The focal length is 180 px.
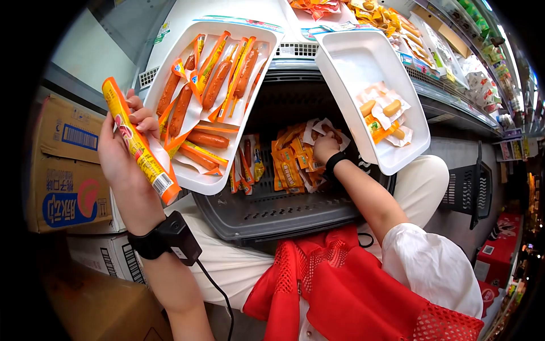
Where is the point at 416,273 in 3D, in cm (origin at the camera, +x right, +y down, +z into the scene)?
(13.4, 9.5, 12.9)

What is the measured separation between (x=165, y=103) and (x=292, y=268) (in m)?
0.395

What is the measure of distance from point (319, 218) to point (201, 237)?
25.7 cm

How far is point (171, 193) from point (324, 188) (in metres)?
0.601

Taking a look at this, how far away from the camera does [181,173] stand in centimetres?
29.7

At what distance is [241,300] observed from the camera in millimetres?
296

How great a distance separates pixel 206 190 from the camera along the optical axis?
259mm

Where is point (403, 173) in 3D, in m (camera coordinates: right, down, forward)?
(0.293, -0.023, 0.375)

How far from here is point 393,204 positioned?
0.275 m

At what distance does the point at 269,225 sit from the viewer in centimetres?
36.2

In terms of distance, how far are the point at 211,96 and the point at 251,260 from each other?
13.24 inches

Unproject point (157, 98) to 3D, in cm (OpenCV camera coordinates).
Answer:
(-25.7, -16.6, 24.1)

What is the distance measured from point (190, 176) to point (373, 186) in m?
0.357

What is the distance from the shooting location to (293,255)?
331mm

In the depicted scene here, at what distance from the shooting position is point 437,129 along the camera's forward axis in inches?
39.78

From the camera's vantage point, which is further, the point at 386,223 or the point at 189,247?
the point at 386,223

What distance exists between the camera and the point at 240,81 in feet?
0.890

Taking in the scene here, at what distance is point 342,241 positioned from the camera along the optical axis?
0.361 m

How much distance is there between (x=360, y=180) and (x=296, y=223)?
0.531ft
